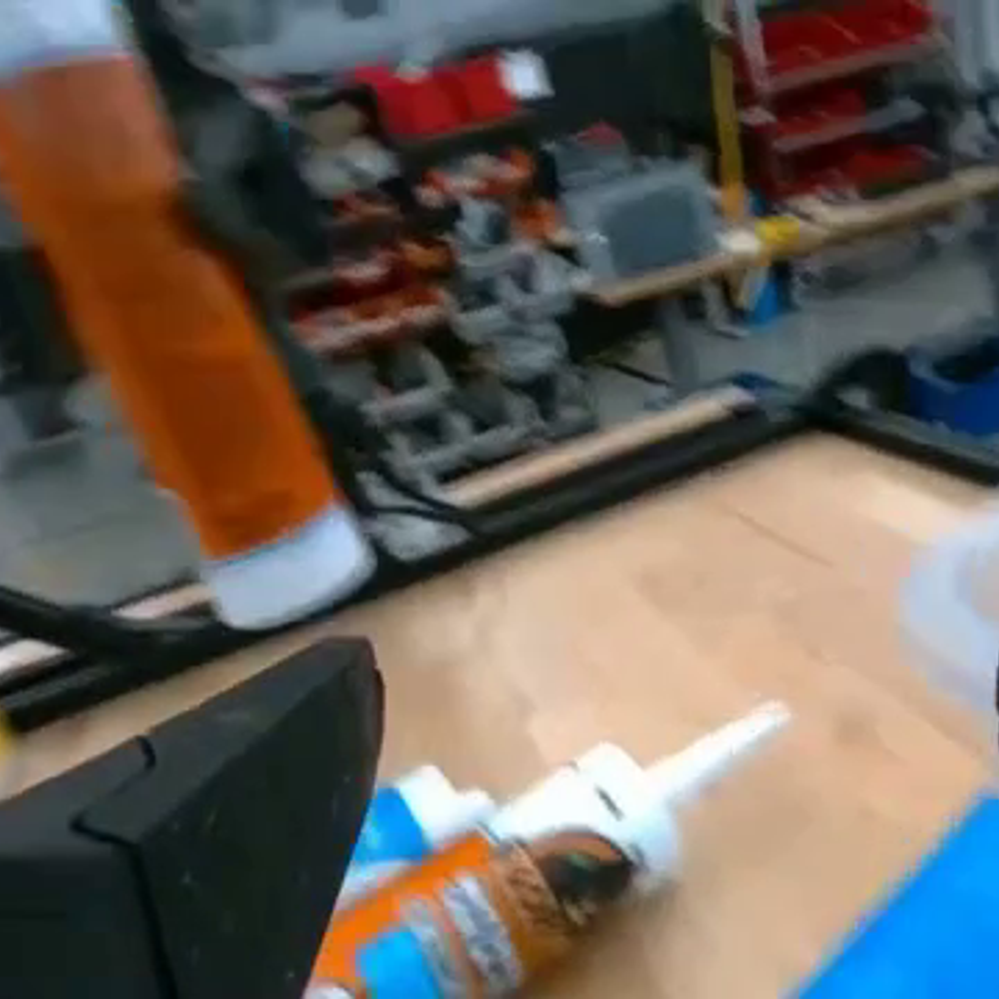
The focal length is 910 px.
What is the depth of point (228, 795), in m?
0.069
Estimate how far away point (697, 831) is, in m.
0.334
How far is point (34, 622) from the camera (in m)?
0.540
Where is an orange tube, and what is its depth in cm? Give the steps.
Pixel: (73, 126)
Endpoints: (43, 66), (312, 605)
Span in the image = sqrt((312 - 43)**2 + (605 - 66)**2) = 602 px
Actual span ~ 16.0 cm
Distance = focal length * actual span / span in the image = 910 * 16.0 / 602 = 24.2 cm
